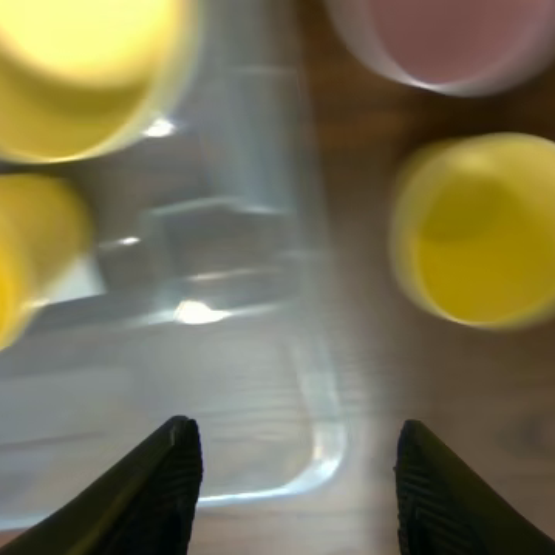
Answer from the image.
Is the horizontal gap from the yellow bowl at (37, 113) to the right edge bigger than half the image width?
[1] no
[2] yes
2
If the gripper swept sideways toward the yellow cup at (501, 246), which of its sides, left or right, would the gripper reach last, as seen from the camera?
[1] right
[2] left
1
